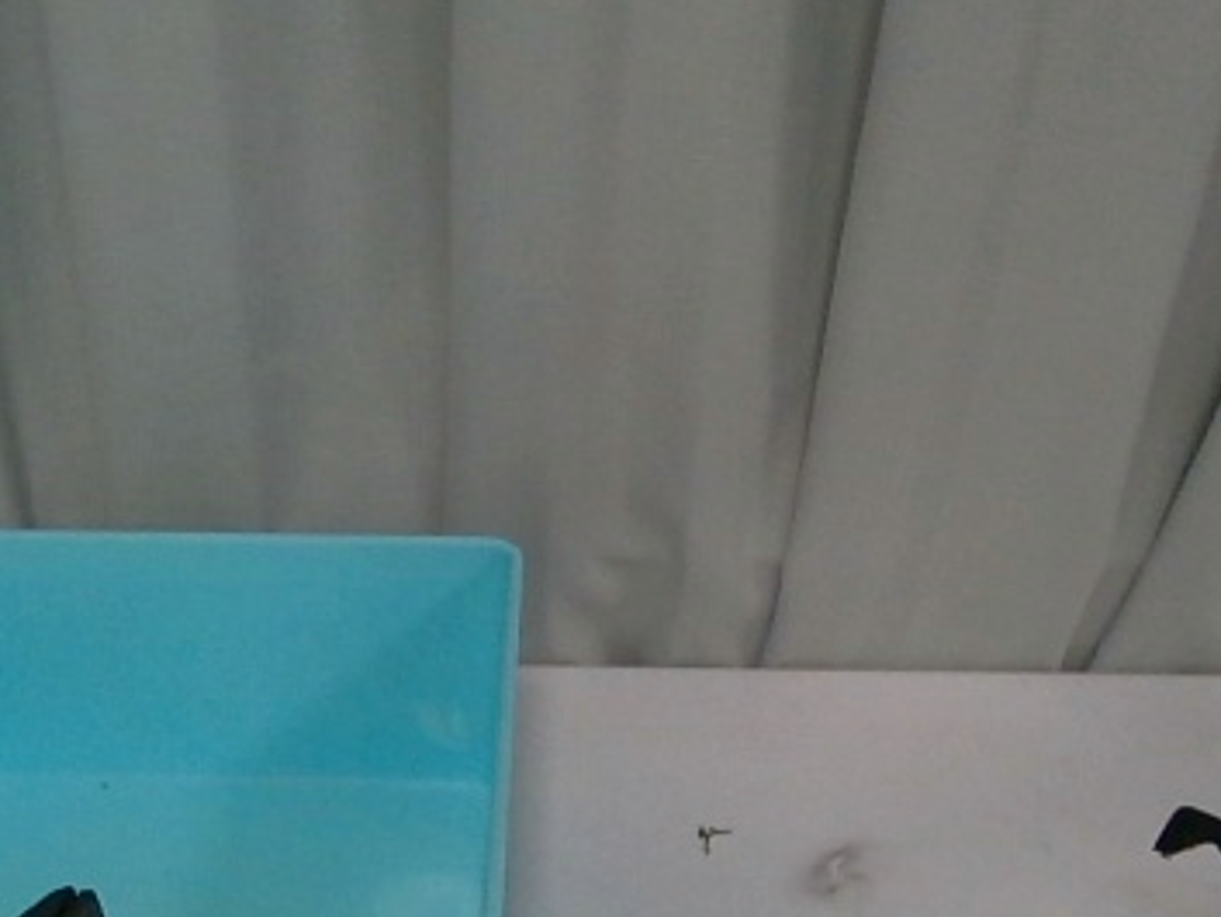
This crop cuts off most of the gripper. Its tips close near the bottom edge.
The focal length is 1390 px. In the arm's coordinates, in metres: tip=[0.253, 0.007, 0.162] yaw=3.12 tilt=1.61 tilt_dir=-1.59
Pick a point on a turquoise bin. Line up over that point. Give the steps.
Turquoise bin: pixel (160, 901)
Spot straight below the gripper: below the image
Error right in the image: about -0.124 m
Error up in the image: about 0.285 m
Image right, in the arm's axes = (cos(yaw), sin(yaw)) = (cos(3.12), sin(3.12)) = (-1.000, 0.022)
Image up, in the arm's axes = (-sin(yaw), cos(yaw)) = (-0.022, -1.000)
Move = error right * image right + error up * image up = -0.124 * (-1.000, 0.022) + 0.285 * (-0.022, -1.000) = (0.118, -0.288) m
Target = tip + move = (0.253, 0.007) + (0.118, -0.288) = (0.371, -0.281) m
Distance to move = sqrt(0.118^2 + (-0.288)^2) = 0.311 m
Lined up to begin with (within 0.02 m)? 0.311 >= 0.02, so no
